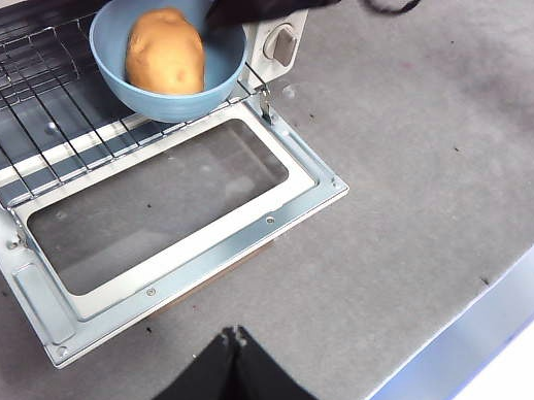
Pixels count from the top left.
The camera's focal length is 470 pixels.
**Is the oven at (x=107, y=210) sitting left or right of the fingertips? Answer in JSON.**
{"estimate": "left"}

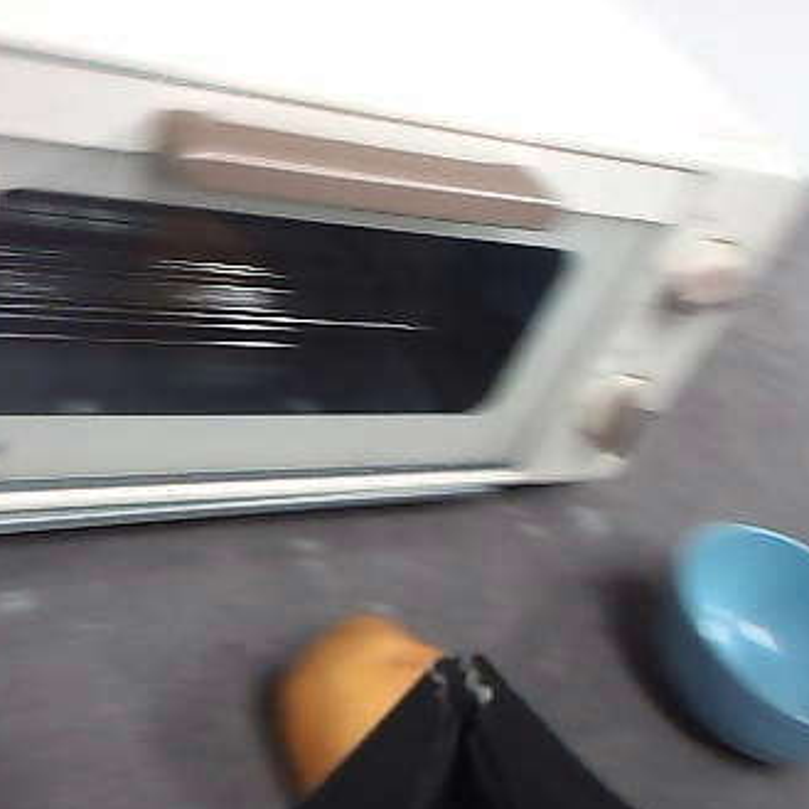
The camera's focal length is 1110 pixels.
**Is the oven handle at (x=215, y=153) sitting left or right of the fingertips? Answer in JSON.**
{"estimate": "left"}

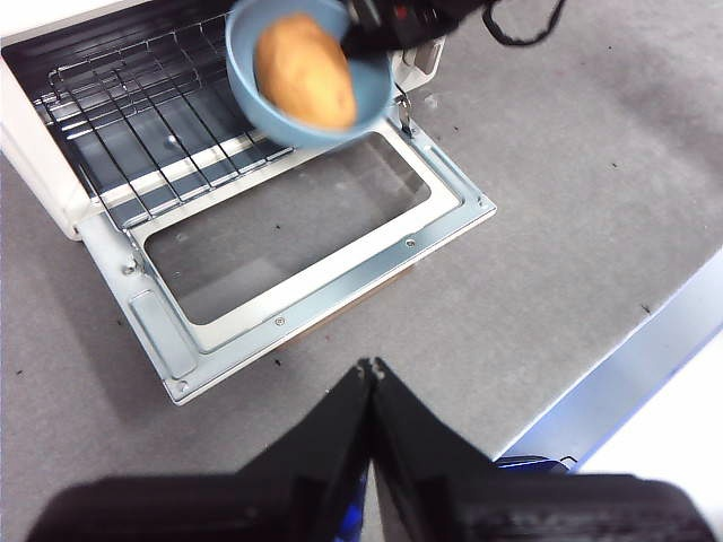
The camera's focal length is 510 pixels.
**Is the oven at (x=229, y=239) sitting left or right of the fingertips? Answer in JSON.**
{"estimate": "left"}

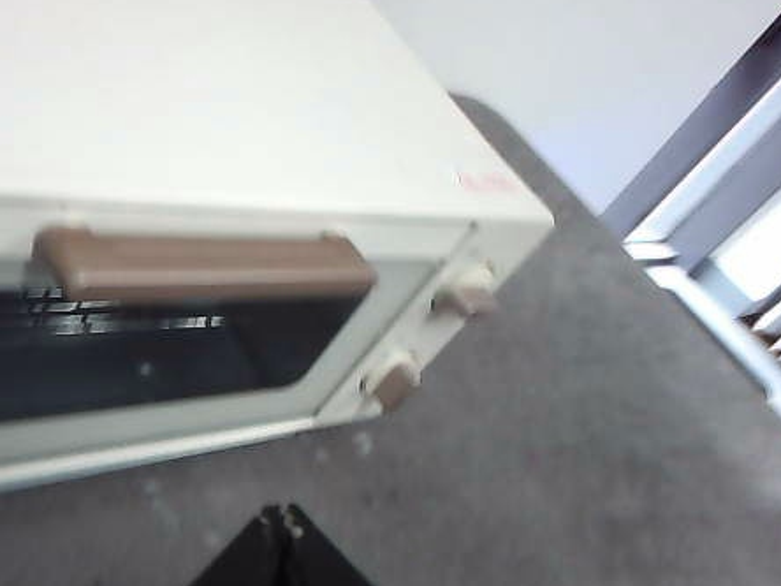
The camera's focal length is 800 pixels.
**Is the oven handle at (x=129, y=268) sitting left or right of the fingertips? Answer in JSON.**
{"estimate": "left"}

